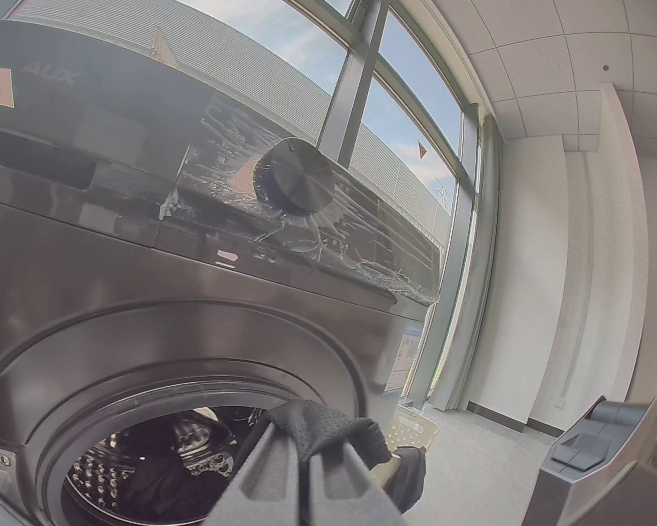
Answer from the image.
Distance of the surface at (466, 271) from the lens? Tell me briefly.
Somewhere near 1.97 metres.
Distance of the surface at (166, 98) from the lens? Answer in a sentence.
The depth is 0.11 metres.
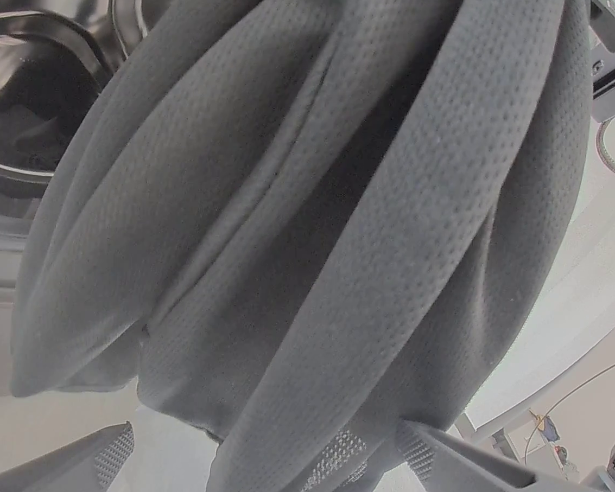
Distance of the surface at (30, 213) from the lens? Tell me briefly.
Somewhere near 0.15 metres.
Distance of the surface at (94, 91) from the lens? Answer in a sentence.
The depth is 0.32 metres.
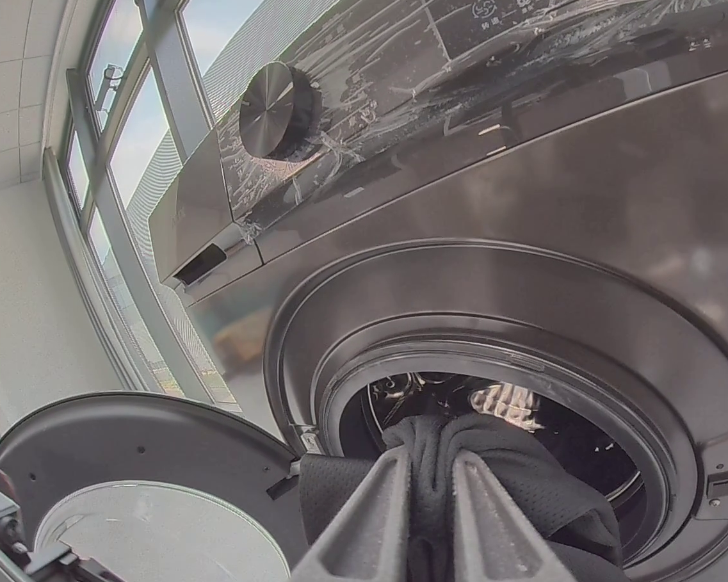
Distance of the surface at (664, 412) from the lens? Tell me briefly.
Somewhere near 0.14 metres.
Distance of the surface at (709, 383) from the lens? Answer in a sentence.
The depth is 0.12 metres.
